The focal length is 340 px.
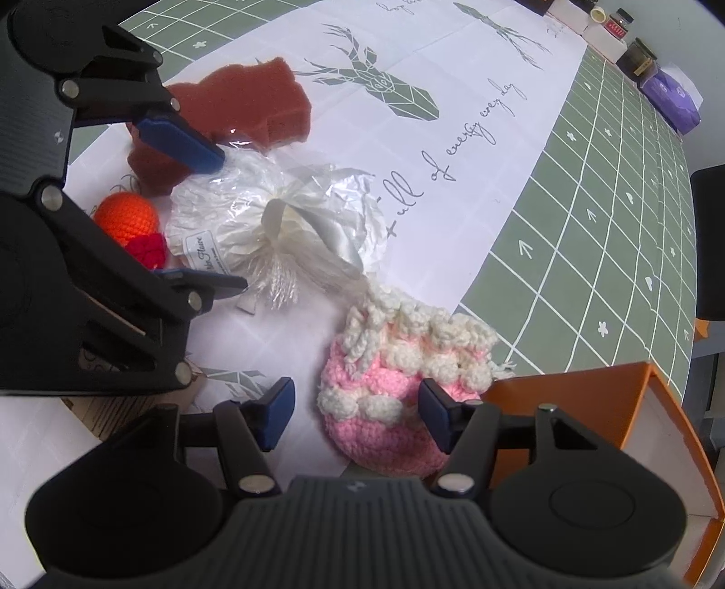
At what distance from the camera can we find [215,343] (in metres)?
0.174

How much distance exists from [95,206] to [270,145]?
13.2cm

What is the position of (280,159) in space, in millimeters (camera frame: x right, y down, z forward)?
(-52, -97, 208)

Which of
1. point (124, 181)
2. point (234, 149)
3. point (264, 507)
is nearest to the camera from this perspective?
point (264, 507)

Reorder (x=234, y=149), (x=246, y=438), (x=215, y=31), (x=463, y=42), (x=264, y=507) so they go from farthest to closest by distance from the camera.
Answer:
(x=463, y=42)
(x=215, y=31)
(x=234, y=149)
(x=246, y=438)
(x=264, y=507)

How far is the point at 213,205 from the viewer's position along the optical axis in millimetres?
143

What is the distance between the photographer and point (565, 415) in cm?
7.8

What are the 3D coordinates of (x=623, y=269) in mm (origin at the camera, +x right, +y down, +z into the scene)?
(252, -34, 249)

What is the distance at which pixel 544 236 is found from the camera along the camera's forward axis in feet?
0.772

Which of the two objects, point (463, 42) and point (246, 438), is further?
point (463, 42)

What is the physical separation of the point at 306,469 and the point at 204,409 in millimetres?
64

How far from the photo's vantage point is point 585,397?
108 mm

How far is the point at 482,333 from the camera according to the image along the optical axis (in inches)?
6.37

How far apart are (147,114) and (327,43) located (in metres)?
0.233

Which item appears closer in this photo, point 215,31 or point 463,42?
point 215,31

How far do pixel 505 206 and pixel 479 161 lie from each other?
4.2 centimetres

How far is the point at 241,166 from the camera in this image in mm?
153

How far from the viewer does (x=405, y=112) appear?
0.785 ft

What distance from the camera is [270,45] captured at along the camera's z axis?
238mm

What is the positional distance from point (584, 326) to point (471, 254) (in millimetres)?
113

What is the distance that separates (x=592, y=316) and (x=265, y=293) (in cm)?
24.5

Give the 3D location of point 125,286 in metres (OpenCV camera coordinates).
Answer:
(-0.067, -0.005, 0.081)

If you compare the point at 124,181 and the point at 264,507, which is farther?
the point at 124,181
